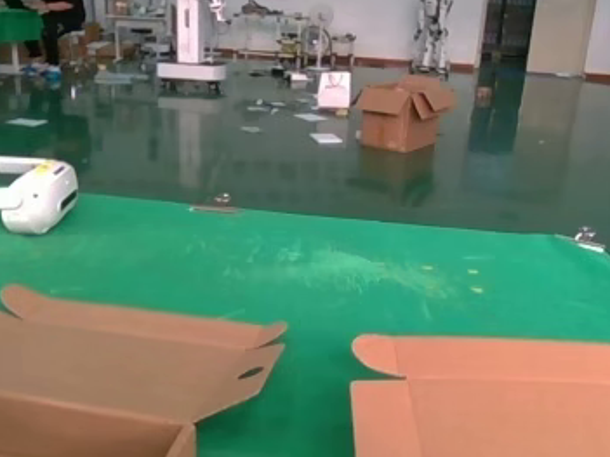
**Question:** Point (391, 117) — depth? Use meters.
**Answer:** ~4.11 meters

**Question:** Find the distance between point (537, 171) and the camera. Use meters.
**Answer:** ~4.11 meters

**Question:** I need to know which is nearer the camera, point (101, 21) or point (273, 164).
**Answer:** point (273, 164)

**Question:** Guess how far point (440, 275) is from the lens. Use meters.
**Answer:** ~0.84 meters

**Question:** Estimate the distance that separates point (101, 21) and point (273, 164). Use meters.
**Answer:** ~3.64 meters

